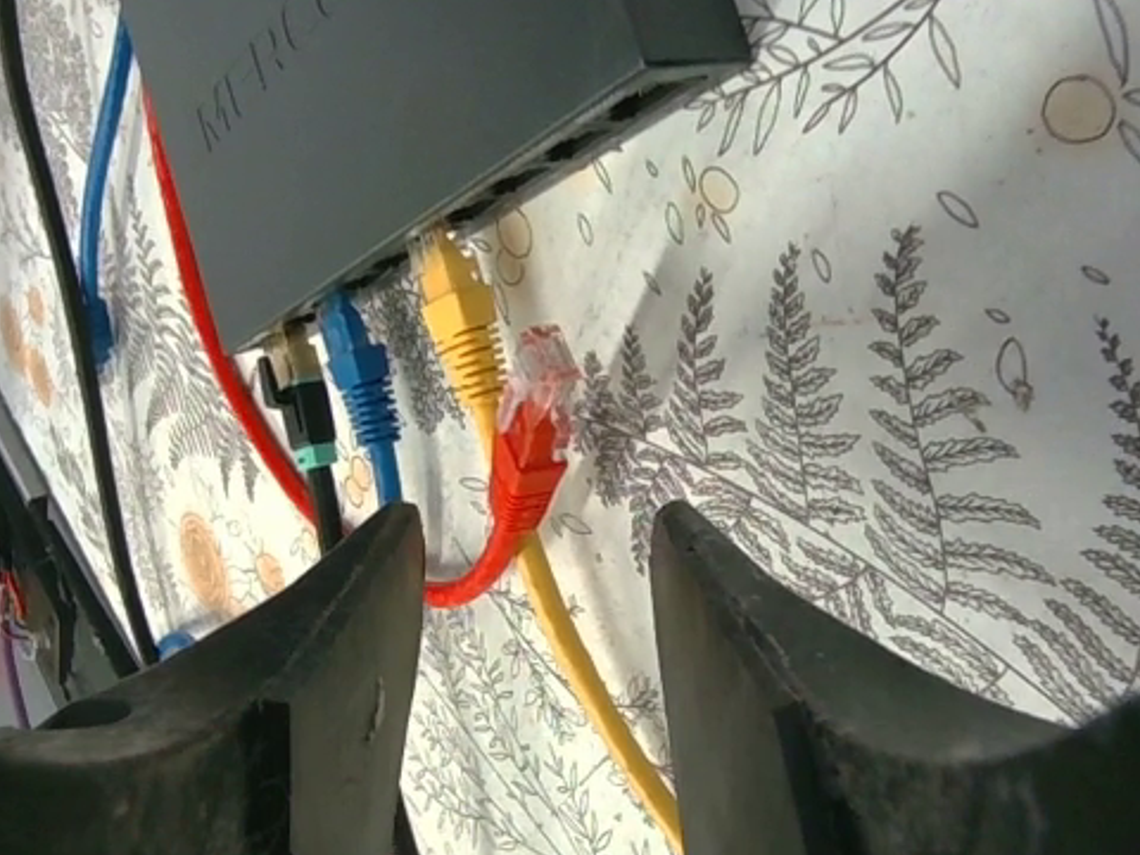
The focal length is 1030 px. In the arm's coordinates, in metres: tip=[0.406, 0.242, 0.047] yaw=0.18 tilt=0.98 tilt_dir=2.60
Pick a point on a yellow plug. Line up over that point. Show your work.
Yellow plug: at (459, 305)
Spot straight below the gripper: (724, 451)
Gap right in the picture ≈ -0.050 m
Gap up in the picture ≈ 0.021 m
Picture right, in the arm's axes = (cos(yaw), sin(yaw)) = (cos(0.18), sin(0.18)) = (0.984, 0.179)
Picture up, in the arm's axes = (-sin(yaw), cos(yaw)) = (-0.179, 0.984)
Move = gap right × picture right + gap up × picture up = -0.050 × (0.984, 0.179) + 0.021 × (-0.179, 0.984) = (-0.053, 0.012) m
New position = tip + move = (0.406, 0.242) + (-0.053, 0.012) = (0.353, 0.254) m
Distance to move = √((-0.053)² + 0.012²) = 0.054 m
Lined up already (within 0.02 m)? 0.054 ≥ 0.02, so no
